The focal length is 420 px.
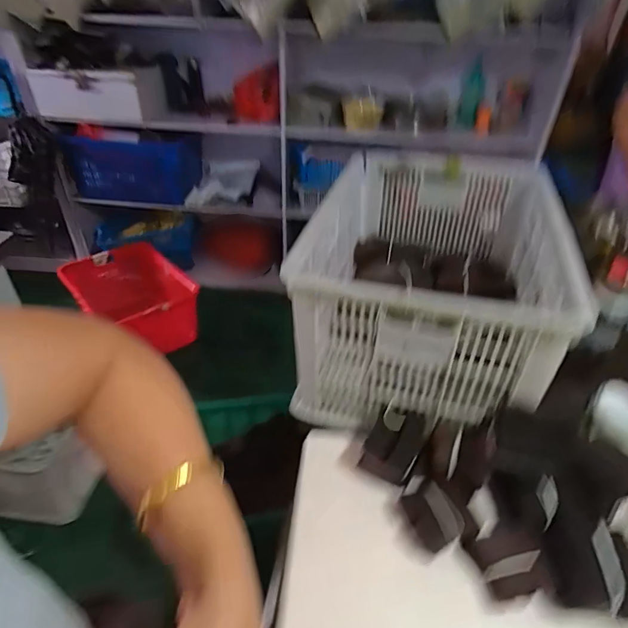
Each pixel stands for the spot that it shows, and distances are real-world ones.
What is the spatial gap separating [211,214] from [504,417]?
201.1 centimetres

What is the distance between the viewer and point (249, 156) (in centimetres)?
226.2

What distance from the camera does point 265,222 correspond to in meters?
2.265

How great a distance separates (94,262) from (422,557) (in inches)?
83.90

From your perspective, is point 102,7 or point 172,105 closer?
point 102,7

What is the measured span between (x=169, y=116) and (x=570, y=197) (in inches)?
76.18

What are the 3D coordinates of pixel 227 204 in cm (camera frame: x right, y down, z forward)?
(-46.7, -59.3, 226.6)

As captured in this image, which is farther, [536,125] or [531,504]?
[536,125]

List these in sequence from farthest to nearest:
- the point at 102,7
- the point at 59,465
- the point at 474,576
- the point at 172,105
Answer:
the point at 172,105
the point at 102,7
the point at 59,465
the point at 474,576

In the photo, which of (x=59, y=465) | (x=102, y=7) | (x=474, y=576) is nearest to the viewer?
(x=474, y=576)

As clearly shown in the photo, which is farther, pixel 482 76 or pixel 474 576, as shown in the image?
pixel 482 76

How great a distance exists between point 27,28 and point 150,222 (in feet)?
3.178

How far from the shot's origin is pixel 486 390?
0.626m

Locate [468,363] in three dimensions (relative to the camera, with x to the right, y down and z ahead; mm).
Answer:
(225, 73, 609)

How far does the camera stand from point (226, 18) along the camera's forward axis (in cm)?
176.4

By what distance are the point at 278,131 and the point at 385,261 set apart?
1329 mm

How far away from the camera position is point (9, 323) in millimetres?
265

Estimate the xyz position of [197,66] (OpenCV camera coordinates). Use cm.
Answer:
(-62.0, -131.5, 222.6)

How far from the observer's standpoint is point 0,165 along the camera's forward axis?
2.039m

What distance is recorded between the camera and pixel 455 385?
2.093 feet

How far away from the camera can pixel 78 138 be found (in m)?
2.121

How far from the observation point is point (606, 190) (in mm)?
1549

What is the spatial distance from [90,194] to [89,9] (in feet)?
2.739
